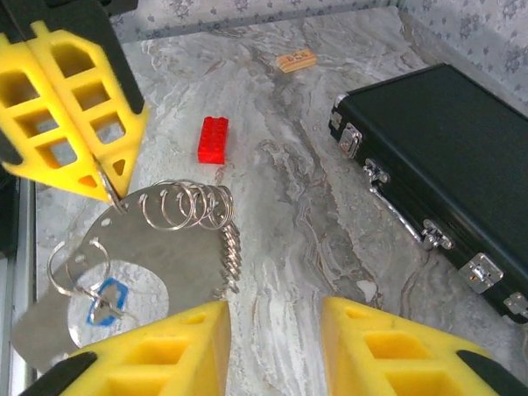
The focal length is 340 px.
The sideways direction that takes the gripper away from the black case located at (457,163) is left.
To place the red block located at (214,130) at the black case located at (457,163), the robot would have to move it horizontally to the right in the image.
